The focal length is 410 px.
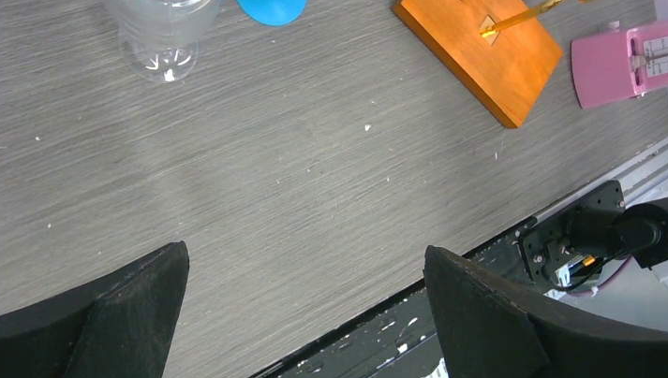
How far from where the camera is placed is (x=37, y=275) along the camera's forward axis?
12.72 inches

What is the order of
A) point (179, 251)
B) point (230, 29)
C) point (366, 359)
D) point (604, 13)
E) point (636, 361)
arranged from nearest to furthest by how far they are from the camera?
point (636, 361) → point (179, 251) → point (230, 29) → point (366, 359) → point (604, 13)

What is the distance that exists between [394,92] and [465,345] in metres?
0.38

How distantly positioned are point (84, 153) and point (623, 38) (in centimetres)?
60.8

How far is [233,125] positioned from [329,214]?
0.13 m

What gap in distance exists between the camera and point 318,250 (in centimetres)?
42.7

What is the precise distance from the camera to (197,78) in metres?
0.37

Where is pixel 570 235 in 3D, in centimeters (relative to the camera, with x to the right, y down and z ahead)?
(31.8, 6.3, 55.9)

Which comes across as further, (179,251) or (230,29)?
(230,29)

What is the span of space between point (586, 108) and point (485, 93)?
0.652 feet

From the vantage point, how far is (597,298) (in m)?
0.62

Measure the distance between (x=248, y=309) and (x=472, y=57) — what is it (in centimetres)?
36.9

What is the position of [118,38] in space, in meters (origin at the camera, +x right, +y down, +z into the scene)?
(-0.185, -0.129, 0.340)

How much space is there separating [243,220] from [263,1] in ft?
0.69

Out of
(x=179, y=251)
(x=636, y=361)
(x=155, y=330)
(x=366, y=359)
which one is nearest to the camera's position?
(x=636, y=361)

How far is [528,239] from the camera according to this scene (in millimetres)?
539

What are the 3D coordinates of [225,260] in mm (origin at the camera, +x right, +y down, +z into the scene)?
(-106, 70, 387)

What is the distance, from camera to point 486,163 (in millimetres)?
514

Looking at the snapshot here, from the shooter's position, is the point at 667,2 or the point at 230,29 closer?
the point at 230,29

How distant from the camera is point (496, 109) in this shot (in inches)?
19.52

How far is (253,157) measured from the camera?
1.292 feet

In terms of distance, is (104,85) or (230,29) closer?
(104,85)

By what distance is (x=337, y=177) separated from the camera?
0.43m
